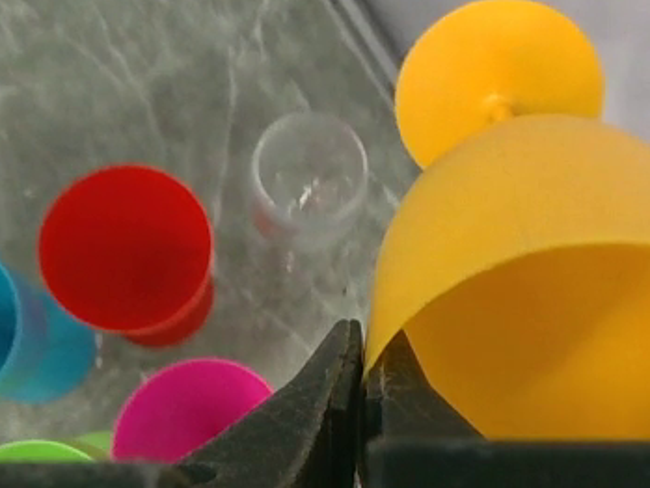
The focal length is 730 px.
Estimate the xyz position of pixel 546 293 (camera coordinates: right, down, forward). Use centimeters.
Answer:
(5.6, 1.3, 18.1)

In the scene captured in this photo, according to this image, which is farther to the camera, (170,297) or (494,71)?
(170,297)

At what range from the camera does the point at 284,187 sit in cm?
39.1

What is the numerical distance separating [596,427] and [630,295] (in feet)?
0.107

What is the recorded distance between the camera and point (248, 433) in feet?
0.300

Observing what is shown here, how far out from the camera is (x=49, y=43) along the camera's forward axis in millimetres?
560

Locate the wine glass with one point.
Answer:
[591, 276]

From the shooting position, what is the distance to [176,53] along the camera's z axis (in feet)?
1.864

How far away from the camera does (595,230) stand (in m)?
0.106

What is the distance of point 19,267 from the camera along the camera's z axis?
20.72 inches

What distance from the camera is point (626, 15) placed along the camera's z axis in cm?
35.4

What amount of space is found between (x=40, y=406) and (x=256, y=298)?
160 mm

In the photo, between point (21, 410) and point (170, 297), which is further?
point (21, 410)

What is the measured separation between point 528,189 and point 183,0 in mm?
507

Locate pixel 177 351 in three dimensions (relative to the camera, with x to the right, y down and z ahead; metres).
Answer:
(-0.102, 0.075, 0.526)

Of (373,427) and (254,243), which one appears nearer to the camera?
(373,427)

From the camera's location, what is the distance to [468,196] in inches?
5.31

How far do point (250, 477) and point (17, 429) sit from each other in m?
0.482
